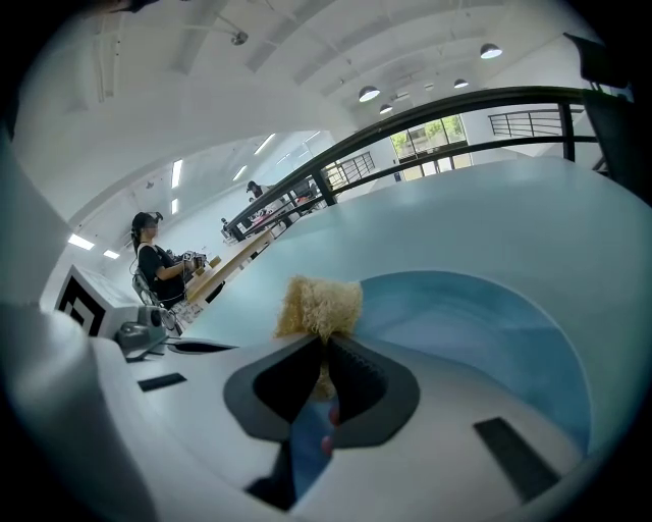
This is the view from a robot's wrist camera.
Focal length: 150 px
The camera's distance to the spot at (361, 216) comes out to 0.42 meters.
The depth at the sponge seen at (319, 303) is 0.11 meters.
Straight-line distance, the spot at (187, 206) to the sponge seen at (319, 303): 6.27 meters.
